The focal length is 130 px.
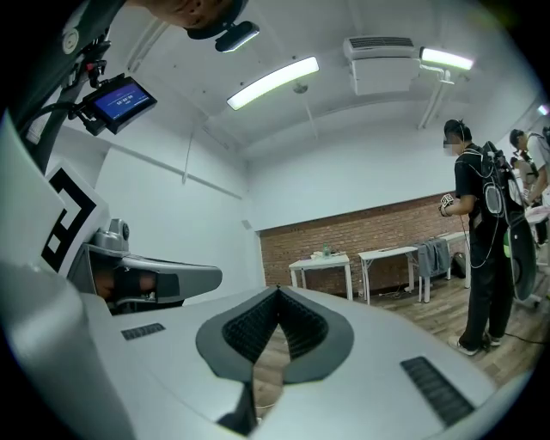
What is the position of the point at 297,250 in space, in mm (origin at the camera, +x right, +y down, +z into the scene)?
(330, 521, 2296)

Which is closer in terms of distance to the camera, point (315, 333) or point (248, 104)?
point (315, 333)

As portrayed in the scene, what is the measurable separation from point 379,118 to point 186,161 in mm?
3415

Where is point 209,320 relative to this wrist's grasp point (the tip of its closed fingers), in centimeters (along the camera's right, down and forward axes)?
(-3.1, 0.0, -5.2)

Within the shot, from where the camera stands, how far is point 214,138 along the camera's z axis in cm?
202.1

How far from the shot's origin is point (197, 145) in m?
1.68

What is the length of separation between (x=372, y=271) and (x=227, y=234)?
2402 mm

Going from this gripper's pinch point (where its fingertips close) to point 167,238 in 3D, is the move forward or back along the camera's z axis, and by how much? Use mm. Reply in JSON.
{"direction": "forward", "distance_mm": 1080}

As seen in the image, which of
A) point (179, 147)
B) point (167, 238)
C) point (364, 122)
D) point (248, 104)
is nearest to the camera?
point (167, 238)

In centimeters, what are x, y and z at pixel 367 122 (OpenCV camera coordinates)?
(170.1, -192.5, 185.7)

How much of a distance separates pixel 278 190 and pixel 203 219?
1.44m

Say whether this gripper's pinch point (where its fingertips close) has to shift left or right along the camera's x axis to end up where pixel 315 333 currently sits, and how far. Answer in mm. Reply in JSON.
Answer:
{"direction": "right", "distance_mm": 28}

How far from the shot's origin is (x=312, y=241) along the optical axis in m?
2.22

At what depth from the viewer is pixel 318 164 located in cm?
221.4

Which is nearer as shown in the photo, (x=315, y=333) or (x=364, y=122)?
(x=315, y=333)

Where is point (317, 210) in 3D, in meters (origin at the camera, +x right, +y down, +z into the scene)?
(0.636, -0.179, 2.116)

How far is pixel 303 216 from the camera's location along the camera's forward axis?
2203mm

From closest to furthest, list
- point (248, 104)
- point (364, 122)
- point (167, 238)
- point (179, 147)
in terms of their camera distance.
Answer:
1. point (167, 238)
2. point (179, 147)
3. point (248, 104)
4. point (364, 122)

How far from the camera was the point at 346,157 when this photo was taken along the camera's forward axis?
2.01 metres

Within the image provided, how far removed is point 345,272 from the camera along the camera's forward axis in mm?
1883

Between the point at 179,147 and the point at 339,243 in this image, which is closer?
the point at 179,147

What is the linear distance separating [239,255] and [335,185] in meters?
2.07

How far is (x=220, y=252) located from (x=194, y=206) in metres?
0.77

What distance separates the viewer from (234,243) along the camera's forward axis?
215.9cm

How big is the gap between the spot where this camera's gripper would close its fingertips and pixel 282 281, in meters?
2.46

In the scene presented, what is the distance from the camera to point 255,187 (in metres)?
2.72

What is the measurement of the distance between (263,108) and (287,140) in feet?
2.63
